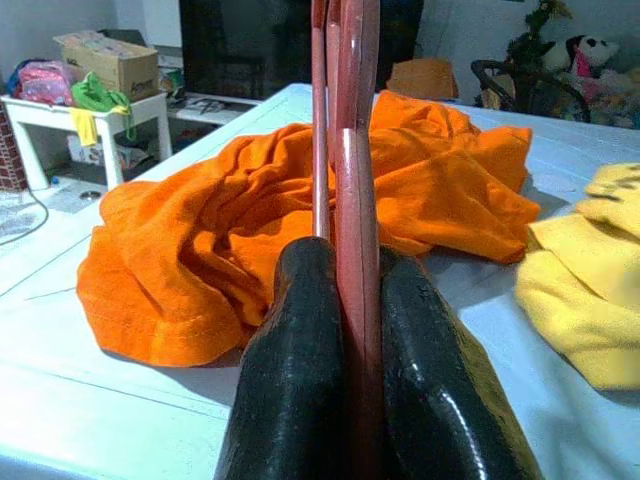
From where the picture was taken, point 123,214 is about 0.202 m away.
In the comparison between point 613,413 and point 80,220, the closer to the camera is point 613,413.
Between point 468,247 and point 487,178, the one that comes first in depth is point 468,247.
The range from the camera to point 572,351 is 0.203 m.
